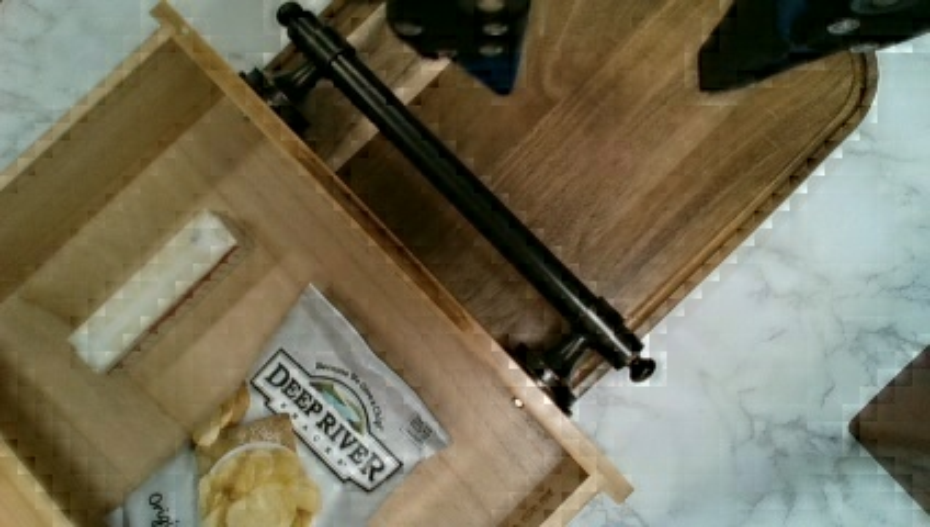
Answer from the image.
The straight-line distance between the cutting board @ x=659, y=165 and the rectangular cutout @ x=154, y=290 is 33 cm.
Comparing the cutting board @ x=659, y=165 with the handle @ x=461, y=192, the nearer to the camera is the handle.
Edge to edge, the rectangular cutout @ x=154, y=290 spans 3 cm.
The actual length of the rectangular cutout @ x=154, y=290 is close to 12 cm.
